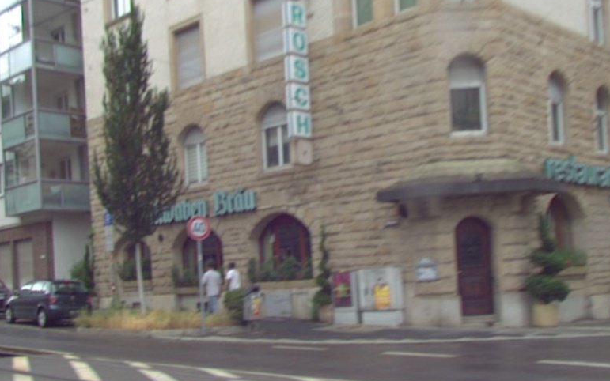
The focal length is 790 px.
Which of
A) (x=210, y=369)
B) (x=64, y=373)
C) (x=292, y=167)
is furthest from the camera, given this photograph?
(x=292, y=167)

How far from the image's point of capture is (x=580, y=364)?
484 inches

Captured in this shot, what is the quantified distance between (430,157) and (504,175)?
1867 millimetres

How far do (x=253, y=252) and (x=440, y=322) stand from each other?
284 inches

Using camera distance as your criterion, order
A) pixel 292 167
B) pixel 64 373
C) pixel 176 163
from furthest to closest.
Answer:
pixel 176 163 → pixel 292 167 → pixel 64 373

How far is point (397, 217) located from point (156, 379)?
10.5 metres

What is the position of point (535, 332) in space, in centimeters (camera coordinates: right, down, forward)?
(515, 312, 1778)

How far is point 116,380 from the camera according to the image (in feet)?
37.5

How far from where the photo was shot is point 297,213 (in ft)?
75.3

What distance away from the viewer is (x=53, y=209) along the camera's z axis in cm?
3240

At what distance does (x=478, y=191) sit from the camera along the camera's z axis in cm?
1901

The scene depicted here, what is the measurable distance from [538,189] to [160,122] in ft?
34.8

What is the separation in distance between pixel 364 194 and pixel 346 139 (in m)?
1.60

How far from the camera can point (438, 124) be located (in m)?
19.9

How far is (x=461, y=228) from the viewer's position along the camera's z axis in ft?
66.4

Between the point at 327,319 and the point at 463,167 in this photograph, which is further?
the point at 327,319

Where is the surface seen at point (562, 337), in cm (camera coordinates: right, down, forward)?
(545, 304, 1677)

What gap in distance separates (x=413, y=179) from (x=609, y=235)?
800cm

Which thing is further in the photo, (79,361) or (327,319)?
(327,319)

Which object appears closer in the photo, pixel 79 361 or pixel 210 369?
pixel 210 369

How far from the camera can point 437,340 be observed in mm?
17255

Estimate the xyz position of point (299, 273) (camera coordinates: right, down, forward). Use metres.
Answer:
(-0.19, 2.39, 23.37)

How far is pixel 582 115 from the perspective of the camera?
926 inches
